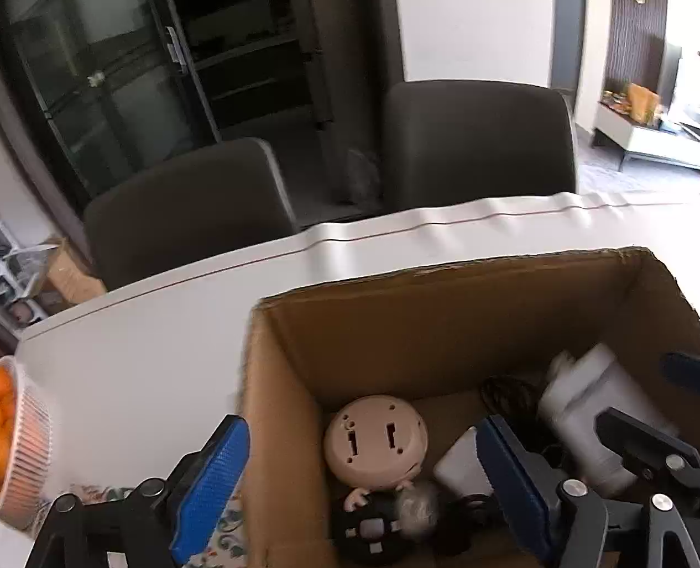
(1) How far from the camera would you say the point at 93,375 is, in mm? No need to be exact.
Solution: 342
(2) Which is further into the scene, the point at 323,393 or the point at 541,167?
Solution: point at 541,167
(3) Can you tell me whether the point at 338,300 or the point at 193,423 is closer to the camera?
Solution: point at 338,300
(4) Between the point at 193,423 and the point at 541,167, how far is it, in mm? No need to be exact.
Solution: 683
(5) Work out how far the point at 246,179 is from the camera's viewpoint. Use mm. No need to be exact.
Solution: 437
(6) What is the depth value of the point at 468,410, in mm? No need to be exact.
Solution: 245
